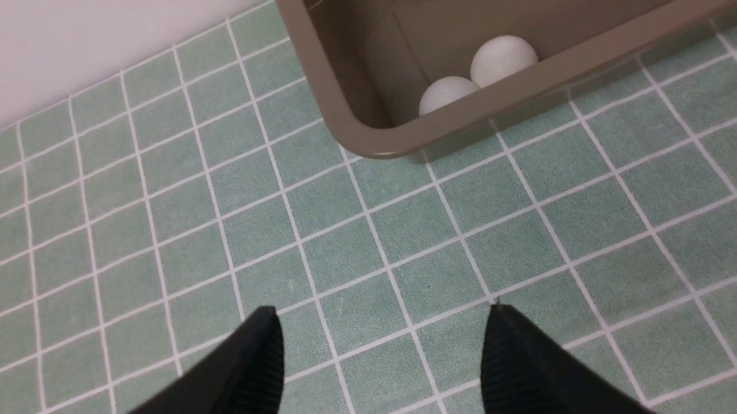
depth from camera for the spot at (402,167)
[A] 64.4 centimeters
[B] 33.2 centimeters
B
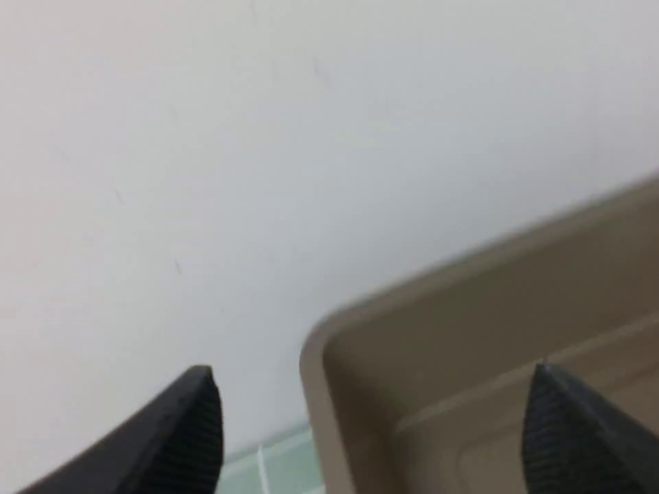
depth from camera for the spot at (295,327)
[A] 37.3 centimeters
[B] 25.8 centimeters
A
